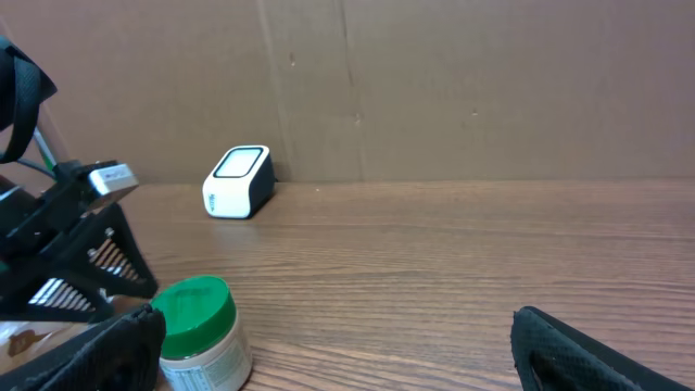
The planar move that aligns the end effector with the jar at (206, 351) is 102 mm to the left and 142 mm down.
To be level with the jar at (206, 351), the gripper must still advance 114 mm.
